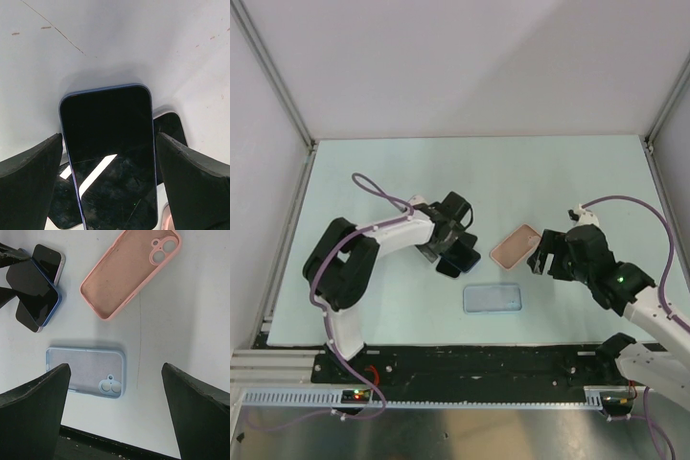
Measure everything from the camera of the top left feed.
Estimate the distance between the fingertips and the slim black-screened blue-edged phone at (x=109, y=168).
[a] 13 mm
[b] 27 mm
[b] 27 mm
